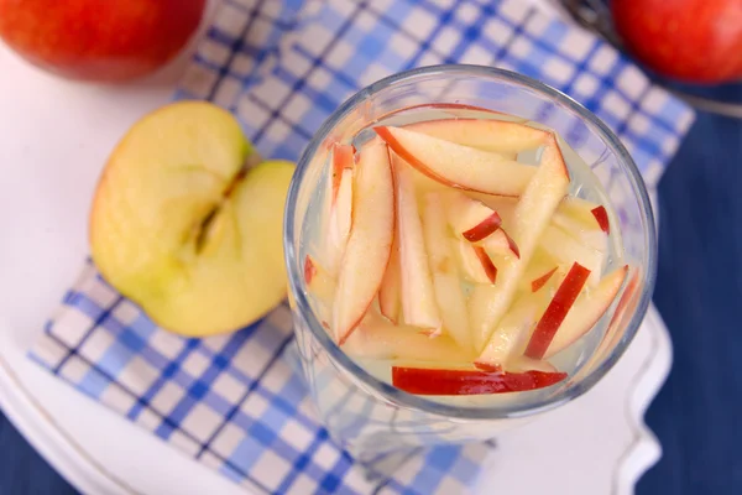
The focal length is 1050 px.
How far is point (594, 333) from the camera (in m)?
0.248
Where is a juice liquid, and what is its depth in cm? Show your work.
Pixel: (541, 255)
Edge pixels: (308, 208), (622, 265)
Size in pixels = sqrt((622 - 308)^2 + (265 - 208)^2) = 319 px
Real size: about 7.8 cm
Distance from the camera = focal length * real size / size in pixels = 1050 * 7.8 / 319 = 25.7 cm
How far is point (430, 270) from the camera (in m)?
0.239
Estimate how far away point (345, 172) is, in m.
0.243
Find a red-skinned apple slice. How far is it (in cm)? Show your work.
Pixel: (526, 240)
Edge pixels: (476, 347), (560, 154)
Size in pixels = sqrt((560 - 476)^2 + (347 - 154)^2) = 210 px
Real size: about 4.9 cm
Distance from the camera = focal length * real size / size in pixels = 1050 * 4.9 / 210 = 24.5 cm
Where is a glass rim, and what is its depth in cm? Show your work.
Pixel: (417, 399)
Edge pixels: (291, 191), (647, 306)
Size in pixels = sqrt((647 - 291)^2 + (306 - 191)^2) = 374 px
Real size: about 8.2 cm
Distance from the camera = focal length * real size / size in pixels = 1050 * 8.2 / 374 = 23.0 cm
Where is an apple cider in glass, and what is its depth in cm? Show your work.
Pixel: (461, 259)
Edge pixels: (339, 441), (569, 99)
Size in pixels = sqrt((569 - 339)^2 + (441 - 99)^2) = 412 px
Real size: about 9.6 cm
Distance from the camera = focal length * real size / size in pixels = 1050 * 9.6 / 412 = 24.5 cm
